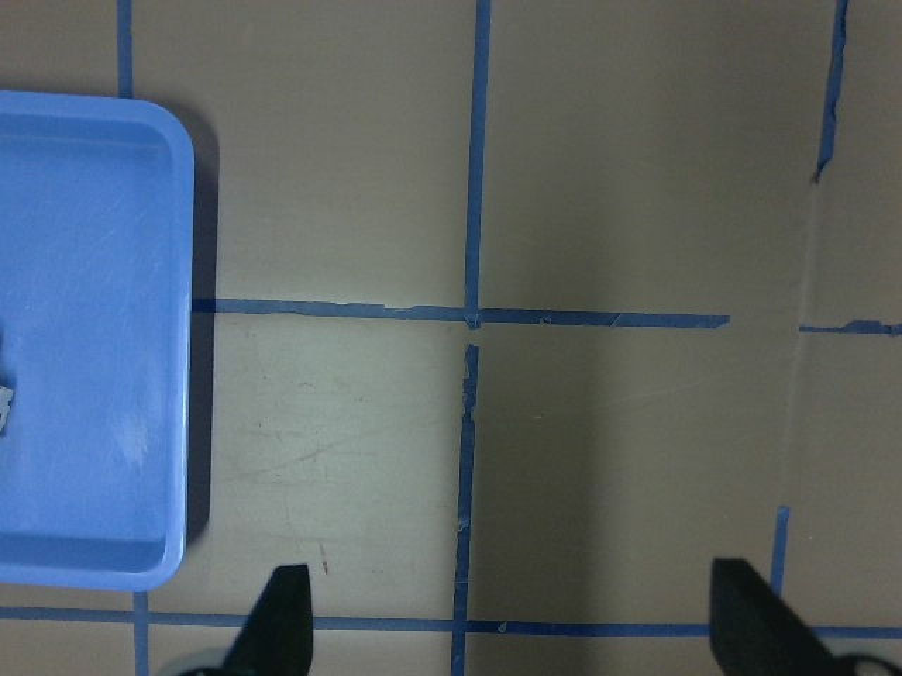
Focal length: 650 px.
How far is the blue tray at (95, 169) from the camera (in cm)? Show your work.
True size ≈ 33.4 cm
Edge pixels: (96, 97), (96, 587)
Size in the image = 587 − 97 = 490 px
Distance from the camera = focal length × true size / size in the image = 650 × 33.4 / 490 = 44.3 cm
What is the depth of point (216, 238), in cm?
45.4
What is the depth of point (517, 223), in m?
0.457
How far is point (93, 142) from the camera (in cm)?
44.1
